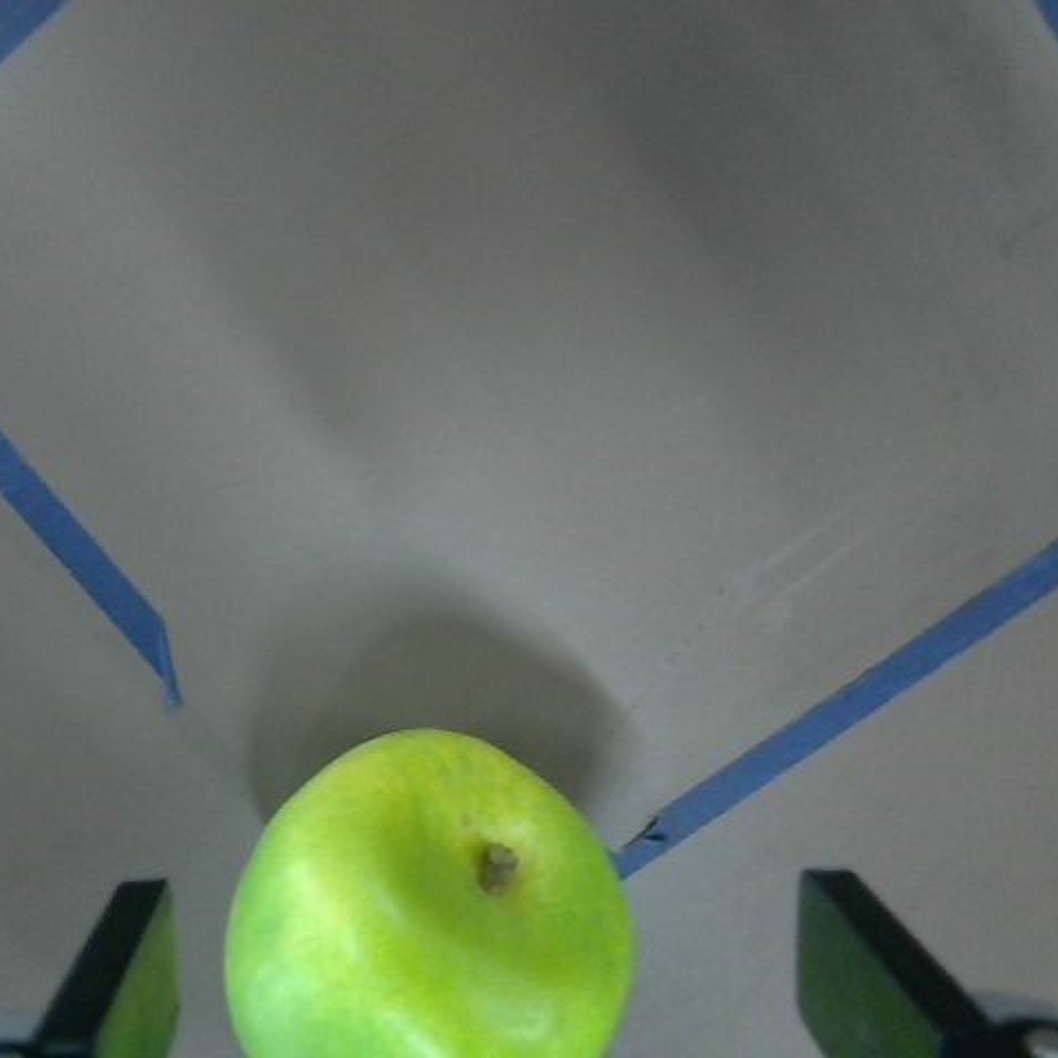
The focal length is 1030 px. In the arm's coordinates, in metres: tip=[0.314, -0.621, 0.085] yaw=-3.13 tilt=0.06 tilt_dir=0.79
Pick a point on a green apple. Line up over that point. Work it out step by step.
Green apple: at (430, 909)
Spot straight below the gripper: (471, 765)
Offset right in the picture ≈ -0.009 m
Offset up in the picture ≈ -0.020 m
Picture right, in the arm's axes = (cos(yaw), sin(yaw)) = (cos(-3.13), sin(-3.13)) = (-1.000, -0.012)
Picture up, in the arm's axes = (-sin(yaw), cos(yaw)) = (0.012, -1.000)
Move = offset right × picture right + offset up × picture up = -0.009 × (-1.000, -0.012) + (-0.020) × (0.012, -1.000) = (0.009, 0.020) m
Goal = tip + move = (0.314, -0.621) + (0.009, 0.020) = (0.323, -0.601) m
Distance to move = √(0.009² + 0.020²) = 0.022 m
Lined up before moving (within 0.02 m)? 0.022 ≥ 0.02, so no
